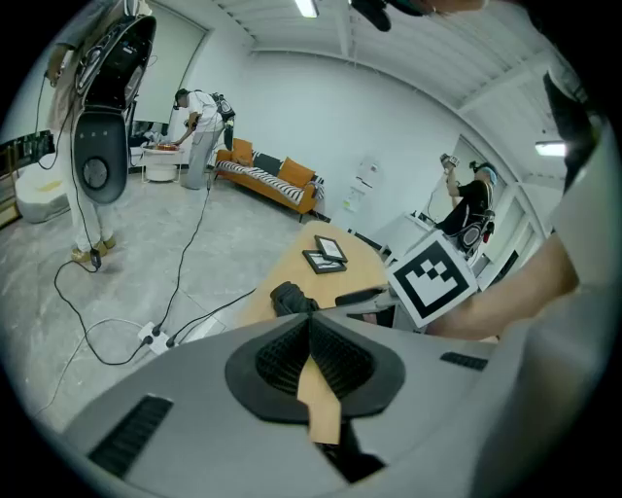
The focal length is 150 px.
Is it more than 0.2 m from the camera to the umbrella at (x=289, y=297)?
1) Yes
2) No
1) Yes
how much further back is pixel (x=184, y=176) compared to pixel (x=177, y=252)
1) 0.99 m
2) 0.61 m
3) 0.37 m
1) 0.99 m
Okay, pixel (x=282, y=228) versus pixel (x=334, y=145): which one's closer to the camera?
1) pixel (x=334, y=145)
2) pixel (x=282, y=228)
2) pixel (x=282, y=228)
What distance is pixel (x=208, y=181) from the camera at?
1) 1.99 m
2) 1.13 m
1) 1.99 m
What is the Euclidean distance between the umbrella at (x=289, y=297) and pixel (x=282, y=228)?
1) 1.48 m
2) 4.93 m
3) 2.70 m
1) 1.48 m
